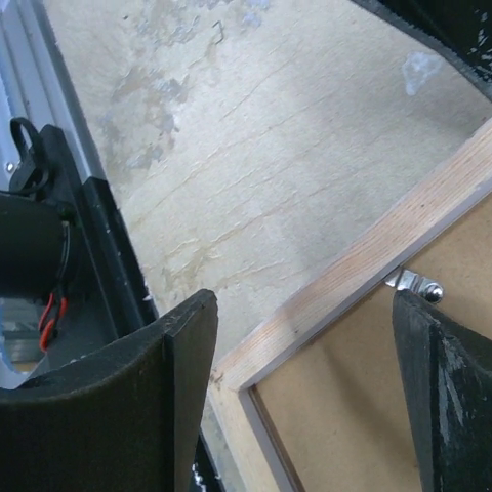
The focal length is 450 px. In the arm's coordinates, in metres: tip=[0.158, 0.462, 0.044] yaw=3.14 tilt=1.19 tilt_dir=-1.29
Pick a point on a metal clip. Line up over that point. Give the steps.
Metal clip: at (415, 284)
Where the gripper would land: (327, 302)
Gap right in the picture ≈ 0.030 m
Gap up in the picture ≈ 0.005 m
Picture right, in the arm's axes = (cos(yaw), sin(yaw)) = (cos(3.14), sin(3.14)) = (-1.000, 0.002)
Picture up, in the arm's axes = (-sin(yaw), cos(yaw)) = (-0.002, -1.000)
Move = gap right · picture right + gap up · picture up = 0.030 · (-1.000, 0.002) + 0.005 · (-0.002, -1.000) = (-0.030, -0.005) m
Goal = tip + move = (0.158, 0.462) + (-0.030, -0.005) = (0.128, 0.457) m
Distance to move = √((-0.030)² + (-0.005)²) = 0.030 m
Lined up already (within 0.02 m)? 0.030 ≥ 0.02, so no
